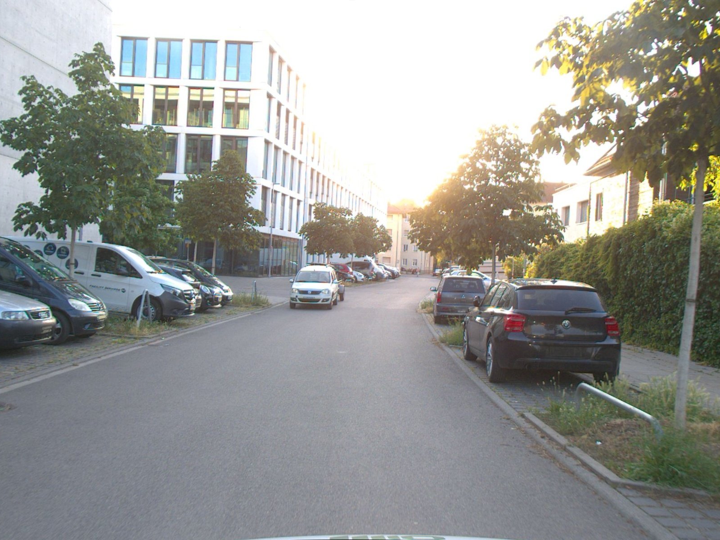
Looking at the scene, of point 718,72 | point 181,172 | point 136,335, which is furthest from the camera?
point 181,172

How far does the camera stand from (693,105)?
5.60 metres

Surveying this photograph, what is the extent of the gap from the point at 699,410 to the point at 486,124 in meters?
9.89

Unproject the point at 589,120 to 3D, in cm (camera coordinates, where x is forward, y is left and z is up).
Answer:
(709, -223, 138)

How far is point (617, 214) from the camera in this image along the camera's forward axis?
2959 cm

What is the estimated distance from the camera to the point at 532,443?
6723 mm

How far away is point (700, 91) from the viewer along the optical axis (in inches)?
228

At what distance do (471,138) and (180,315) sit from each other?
7831 millimetres

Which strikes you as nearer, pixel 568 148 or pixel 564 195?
pixel 568 148

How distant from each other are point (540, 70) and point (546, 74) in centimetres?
12

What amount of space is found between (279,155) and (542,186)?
4571cm

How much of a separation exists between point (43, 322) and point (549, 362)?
25.3 feet

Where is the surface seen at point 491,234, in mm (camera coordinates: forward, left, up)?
(16084, -2891, 739)

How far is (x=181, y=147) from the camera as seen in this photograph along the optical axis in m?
54.9

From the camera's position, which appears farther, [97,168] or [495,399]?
[97,168]

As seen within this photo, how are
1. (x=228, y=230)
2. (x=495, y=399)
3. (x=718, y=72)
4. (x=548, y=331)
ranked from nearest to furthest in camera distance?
(x=718, y=72), (x=495, y=399), (x=548, y=331), (x=228, y=230)

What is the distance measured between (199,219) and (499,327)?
21614 mm

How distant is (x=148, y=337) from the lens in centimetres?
1535

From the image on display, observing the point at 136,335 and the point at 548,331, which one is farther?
the point at 136,335

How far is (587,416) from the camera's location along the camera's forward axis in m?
6.92

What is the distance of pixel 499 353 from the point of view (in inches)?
397

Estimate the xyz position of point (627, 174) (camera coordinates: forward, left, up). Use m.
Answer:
(7.28, -2.67, 0.91)

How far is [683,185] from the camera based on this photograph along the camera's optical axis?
7.34 meters
